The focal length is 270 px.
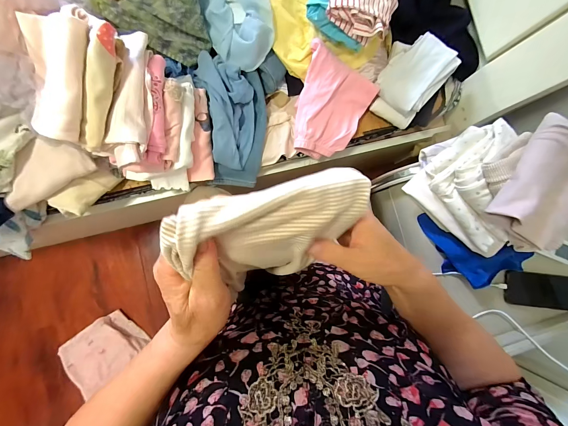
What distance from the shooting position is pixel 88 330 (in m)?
0.924

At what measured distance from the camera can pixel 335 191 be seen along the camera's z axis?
0.695ft

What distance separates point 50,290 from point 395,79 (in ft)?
4.029

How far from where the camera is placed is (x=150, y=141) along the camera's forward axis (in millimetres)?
496

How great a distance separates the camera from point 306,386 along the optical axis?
0.242 meters

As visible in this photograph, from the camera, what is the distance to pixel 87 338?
36.26 inches

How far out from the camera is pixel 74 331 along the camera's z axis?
3.053 ft

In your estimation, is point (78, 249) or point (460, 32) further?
point (78, 249)

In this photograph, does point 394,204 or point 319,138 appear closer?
point 319,138

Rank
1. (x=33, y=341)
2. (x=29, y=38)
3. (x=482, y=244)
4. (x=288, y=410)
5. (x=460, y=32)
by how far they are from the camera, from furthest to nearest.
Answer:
(x=33, y=341)
(x=460, y=32)
(x=482, y=244)
(x=29, y=38)
(x=288, y=410)

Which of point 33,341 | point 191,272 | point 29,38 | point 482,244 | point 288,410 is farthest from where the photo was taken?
point 33,341

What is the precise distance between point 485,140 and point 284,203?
1.741 ft

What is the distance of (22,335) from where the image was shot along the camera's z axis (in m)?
0.875

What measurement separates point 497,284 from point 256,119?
68.9cm

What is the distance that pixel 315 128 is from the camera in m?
0.622

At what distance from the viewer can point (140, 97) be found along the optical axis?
18.27 inches

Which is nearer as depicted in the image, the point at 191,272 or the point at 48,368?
the point at 191,272

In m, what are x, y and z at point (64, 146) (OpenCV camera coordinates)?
(-0.413, -0.125, 0.505)

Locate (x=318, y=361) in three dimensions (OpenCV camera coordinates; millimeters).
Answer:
(34, 143, 259)

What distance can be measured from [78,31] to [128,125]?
13.6 cm

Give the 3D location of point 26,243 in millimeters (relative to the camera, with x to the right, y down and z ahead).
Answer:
(-578, 68, 603)

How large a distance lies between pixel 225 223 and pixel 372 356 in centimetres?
19.2

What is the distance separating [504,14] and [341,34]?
0.442m
